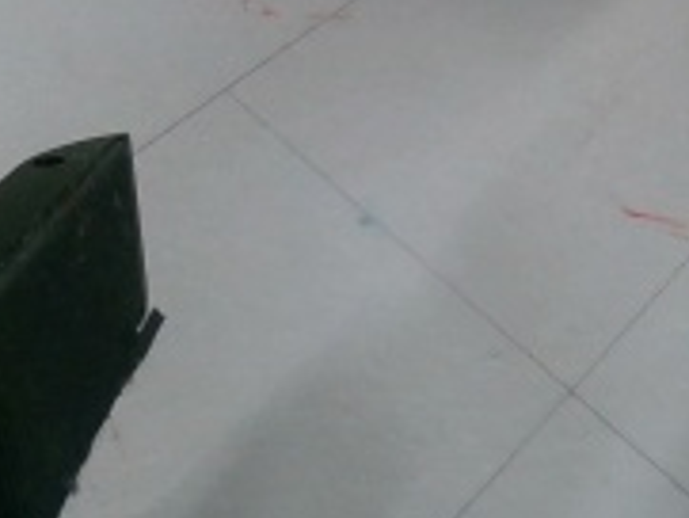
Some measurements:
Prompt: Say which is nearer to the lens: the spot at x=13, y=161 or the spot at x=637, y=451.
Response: the spot at x=637, y=451

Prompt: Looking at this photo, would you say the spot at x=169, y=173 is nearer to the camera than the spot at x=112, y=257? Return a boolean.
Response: false

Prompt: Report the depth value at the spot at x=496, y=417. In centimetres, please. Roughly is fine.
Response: 14 centimetres

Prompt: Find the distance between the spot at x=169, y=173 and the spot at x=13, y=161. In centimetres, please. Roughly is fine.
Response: 3 centimetres

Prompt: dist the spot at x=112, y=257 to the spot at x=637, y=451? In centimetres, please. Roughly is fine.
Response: 9 centimetres

